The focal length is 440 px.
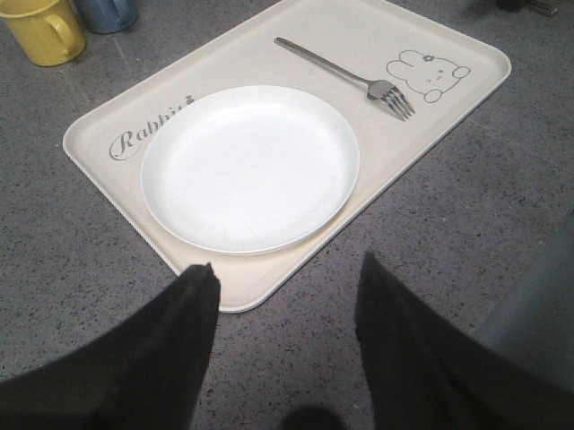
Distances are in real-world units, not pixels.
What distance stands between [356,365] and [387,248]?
91 millimetres

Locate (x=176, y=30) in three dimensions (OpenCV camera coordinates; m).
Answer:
(-0.134, -0.197, 0.531)

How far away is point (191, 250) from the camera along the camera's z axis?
0.342m

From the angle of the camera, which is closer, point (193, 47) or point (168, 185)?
point (168, 185)

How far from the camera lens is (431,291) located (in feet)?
1.026

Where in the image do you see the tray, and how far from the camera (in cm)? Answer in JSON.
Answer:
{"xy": [296, 27], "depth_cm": 51.4}

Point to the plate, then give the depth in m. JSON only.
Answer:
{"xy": [249, 165], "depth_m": 0.388}

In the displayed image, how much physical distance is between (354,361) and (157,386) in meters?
0.230

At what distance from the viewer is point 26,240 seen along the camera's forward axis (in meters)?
0.363

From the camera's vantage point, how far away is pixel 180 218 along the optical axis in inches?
13.98

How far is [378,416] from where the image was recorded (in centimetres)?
10.1

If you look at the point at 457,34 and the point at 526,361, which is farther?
the point at 457,34

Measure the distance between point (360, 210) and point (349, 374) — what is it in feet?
0.408

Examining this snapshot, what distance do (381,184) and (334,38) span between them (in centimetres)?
21.3

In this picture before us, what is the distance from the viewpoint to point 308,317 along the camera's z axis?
30.7 centimetres

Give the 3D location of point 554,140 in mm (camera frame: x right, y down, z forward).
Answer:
(233, -48, 387)

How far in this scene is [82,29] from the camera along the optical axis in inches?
21.42

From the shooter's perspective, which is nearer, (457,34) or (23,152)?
(23,152)

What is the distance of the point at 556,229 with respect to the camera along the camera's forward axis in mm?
335
